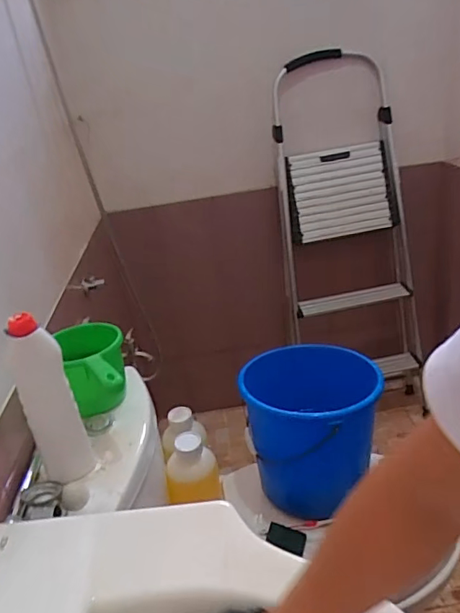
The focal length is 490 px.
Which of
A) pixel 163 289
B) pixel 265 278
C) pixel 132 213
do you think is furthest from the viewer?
pixel 265 278

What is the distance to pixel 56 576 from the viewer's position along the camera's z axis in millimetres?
513

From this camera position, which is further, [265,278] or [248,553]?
[265,278]

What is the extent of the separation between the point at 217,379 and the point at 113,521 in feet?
4.48

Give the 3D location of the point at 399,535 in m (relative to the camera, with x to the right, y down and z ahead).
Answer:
(0.123, 0.166, 0.354)

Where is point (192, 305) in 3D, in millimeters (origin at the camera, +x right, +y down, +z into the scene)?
(-141, -3, 1836)

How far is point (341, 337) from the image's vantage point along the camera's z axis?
5.581 ft

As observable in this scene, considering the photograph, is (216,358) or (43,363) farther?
(216,358)

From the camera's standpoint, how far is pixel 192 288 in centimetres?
181.5

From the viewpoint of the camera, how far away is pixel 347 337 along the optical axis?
1.71m

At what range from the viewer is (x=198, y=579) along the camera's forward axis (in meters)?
0.51

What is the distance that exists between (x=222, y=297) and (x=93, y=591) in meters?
1.43

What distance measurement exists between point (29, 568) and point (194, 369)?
1.35 metres

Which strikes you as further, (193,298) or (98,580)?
(193,298)

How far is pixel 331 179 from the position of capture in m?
1.51

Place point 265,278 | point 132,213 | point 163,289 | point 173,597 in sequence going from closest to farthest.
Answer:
point 173,597
point 132,213
point 163,289
point 265,278

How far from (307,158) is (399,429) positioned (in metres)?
0.99

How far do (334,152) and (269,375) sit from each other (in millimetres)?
857

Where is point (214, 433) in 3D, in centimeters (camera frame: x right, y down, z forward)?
(-5.8, 48.9, 187.5)

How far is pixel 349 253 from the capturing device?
1.57 m

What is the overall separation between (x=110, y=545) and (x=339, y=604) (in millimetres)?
269

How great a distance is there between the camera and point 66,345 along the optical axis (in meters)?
0.86

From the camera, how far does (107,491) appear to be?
685mm
